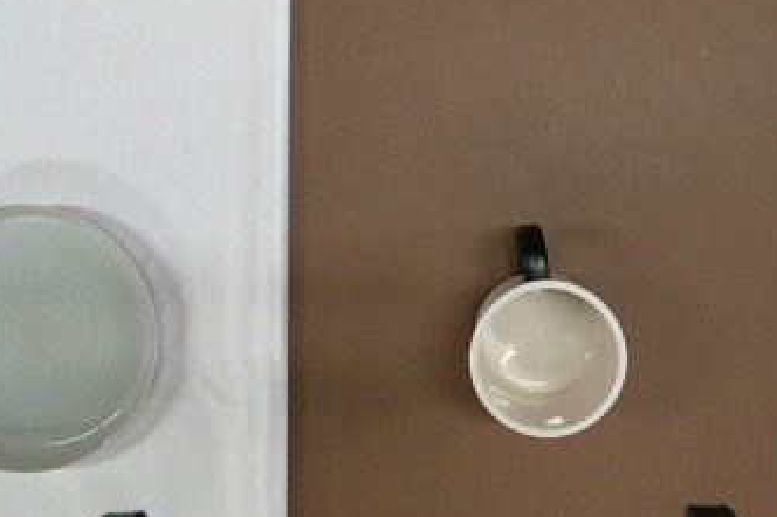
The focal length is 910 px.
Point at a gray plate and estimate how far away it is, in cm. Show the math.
Pixel: (24, 335)
Endpoints: (25, 207), (25, 471)
Span in the image = 471 - 207 = 264 px
Physical span ≈ 18.3 cm
Distance = focal length * physical span / span in the image = 910 * 18.3 / 264 = 63.1 cm
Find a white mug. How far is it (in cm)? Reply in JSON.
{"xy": [548, 359], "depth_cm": 62.1}
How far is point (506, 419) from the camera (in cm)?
59.2
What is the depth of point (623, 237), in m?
0.62
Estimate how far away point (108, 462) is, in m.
0.63
